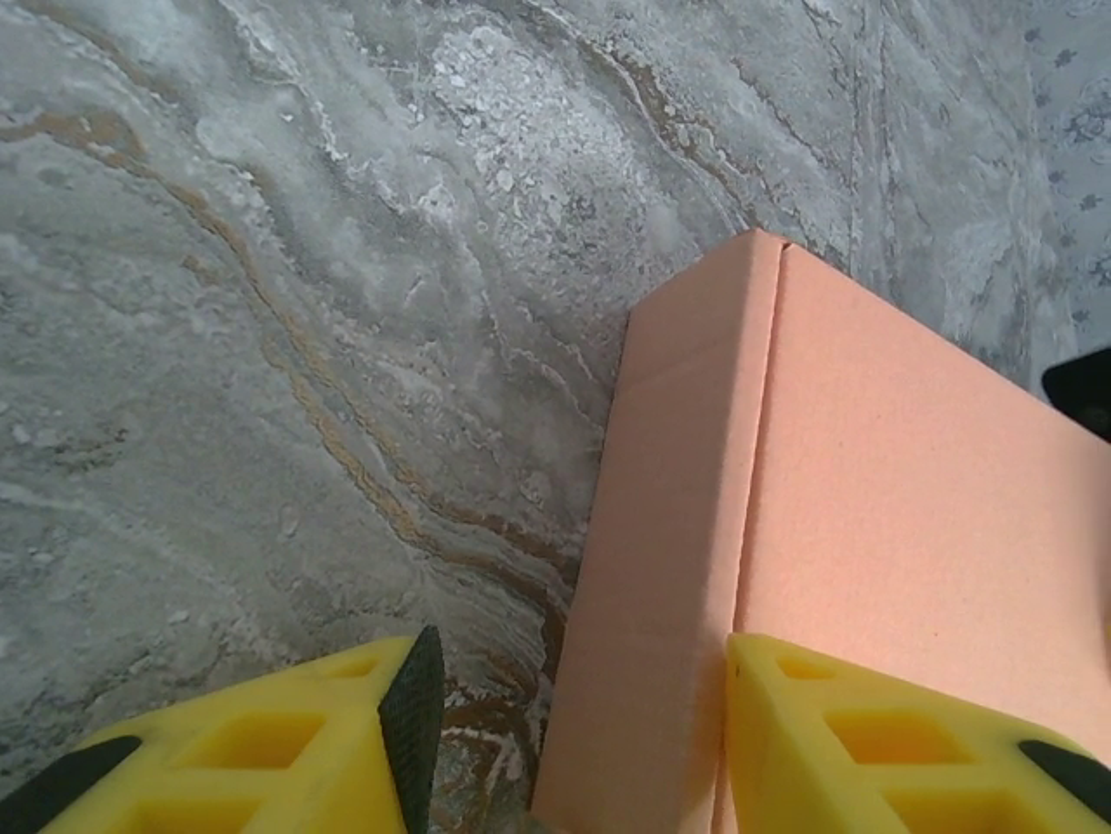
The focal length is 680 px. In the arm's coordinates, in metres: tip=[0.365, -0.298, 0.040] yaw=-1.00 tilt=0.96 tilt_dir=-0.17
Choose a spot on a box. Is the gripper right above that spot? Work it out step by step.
Box: at (823, 482)
Going straight down, the gripper lands at: (465, 655)
Gap right in the picture ≈ 0.036 m
Gap up in the picture ≈ 0.027 m
Picture right, in the arm's axes = (cos(yaw), sin(yaw)) = (cos(-1.00), sin(-1.00)) = (0.540, -0.841)
Picture up, in the arm's axes = (-sin(yaw), cos(yaw)) = (0.841, 0.540)
Move = gap right × picture right + gap up × picture up = 0.036 × (0.540, -0.841) + 0.027 × (0.841, 0.540) = (0.042, -0.016) m
Target = tip + move = (0.365, -0.298) + (0.042, -0.016) = (0.407, -0.314) m
Distance to move = √(0.042² + (-0.016)²) = 0.045 m
Lined up (within 0.02 m)? 0.045 ≥ 0.02, so no
